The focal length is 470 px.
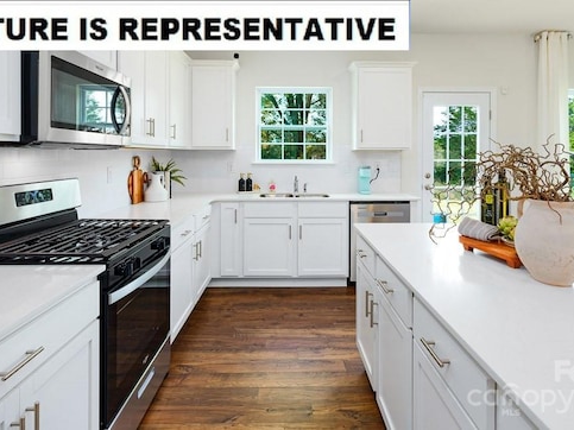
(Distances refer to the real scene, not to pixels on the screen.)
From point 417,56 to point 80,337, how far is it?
4691 millimetres

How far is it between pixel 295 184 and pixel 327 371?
105 inches

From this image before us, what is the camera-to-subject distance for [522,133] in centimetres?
514

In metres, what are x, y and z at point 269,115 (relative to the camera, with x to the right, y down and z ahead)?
(-0.19, -1.09, 5.19)

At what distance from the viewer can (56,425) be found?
4.28 ft

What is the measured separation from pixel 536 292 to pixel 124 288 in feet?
4.47

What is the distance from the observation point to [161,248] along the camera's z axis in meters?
2.33

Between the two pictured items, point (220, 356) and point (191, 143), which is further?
point (191, 143)

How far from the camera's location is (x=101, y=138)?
220 centimetres

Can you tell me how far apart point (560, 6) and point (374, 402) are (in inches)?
159

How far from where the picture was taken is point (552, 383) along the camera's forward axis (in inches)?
29.3

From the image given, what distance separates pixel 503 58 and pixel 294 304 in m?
3.57

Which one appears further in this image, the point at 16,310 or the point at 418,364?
the point at 418,364

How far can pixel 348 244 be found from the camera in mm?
4512

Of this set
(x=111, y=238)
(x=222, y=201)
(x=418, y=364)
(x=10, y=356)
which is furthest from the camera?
(x=222, y=201)

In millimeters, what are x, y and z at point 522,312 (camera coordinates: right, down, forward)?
(560, 233, 1112)

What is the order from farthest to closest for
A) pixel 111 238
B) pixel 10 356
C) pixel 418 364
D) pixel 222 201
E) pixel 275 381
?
1. pixel 222 201
2. pixel 275 381
3. pixel 111 238
4. pixel 418 364
5. pixel 10 356

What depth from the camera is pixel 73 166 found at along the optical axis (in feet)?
8.63

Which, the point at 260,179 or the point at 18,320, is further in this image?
the point at 260,179

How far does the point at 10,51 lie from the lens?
155 cm

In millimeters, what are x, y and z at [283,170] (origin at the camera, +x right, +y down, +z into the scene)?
(-37, -482, 5111)

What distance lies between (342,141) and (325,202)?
0.93 metres

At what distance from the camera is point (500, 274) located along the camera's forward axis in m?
1.51
